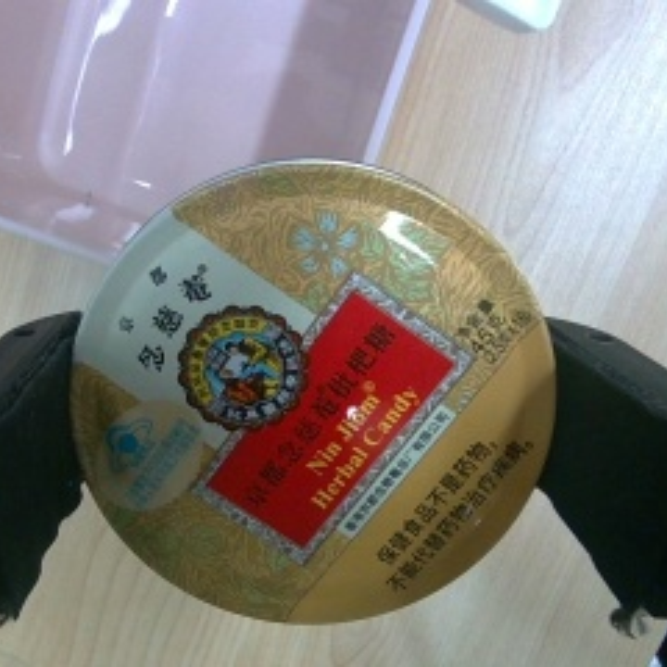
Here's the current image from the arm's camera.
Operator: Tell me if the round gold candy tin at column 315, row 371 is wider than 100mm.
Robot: no
